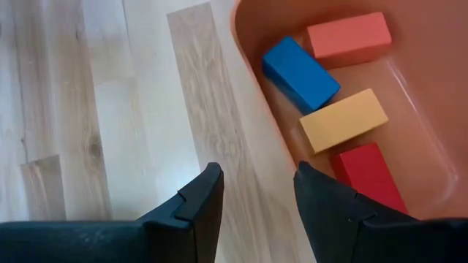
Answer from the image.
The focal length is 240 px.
Q1. Would panning the wrist camera slightly left bring the yellow-orange block near (348, 117) nearer the image centre?
A1. no

Q2. If you had to nudge the orange-red block near (349, 40) into the gripper's reach, which direction, left or right, in the camera frame would you nudge it?
A2. left

Q3. To make more packing room between the gripper and the red rectangular wooden block near (358, 164), which direction should the red rectangular wooden block near (358, 164) be pushed, as seen from the camera, left or right?
A3. right

Q4. If the red rectangular wooden block near (358, 164) were pushed sideways toward the image's middle, would it go right or left?
A4. left

